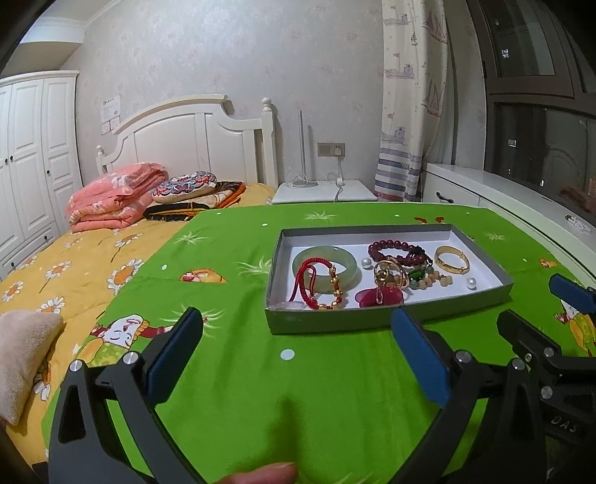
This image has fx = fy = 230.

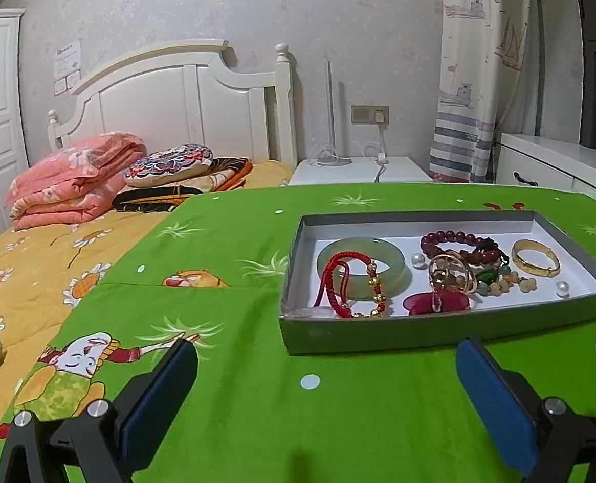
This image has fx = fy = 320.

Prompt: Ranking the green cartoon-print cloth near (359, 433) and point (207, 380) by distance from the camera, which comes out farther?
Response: point (207, 380)

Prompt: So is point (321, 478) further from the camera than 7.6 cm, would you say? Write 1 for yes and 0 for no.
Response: 1

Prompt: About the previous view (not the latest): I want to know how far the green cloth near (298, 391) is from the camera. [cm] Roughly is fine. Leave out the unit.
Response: 15

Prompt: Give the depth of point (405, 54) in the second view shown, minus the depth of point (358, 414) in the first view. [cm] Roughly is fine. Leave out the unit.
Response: 106

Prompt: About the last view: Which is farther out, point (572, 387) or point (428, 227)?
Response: point (428, 227)

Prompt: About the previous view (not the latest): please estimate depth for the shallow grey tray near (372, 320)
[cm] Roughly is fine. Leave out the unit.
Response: 19

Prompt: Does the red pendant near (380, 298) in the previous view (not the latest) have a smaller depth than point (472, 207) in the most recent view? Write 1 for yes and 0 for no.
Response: 1

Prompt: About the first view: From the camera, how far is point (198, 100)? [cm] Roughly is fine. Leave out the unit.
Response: 116

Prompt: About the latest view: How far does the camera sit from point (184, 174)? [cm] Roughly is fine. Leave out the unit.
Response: 108

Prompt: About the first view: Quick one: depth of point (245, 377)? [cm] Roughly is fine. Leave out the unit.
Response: 16

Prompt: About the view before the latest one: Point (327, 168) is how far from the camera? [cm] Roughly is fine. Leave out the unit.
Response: 141

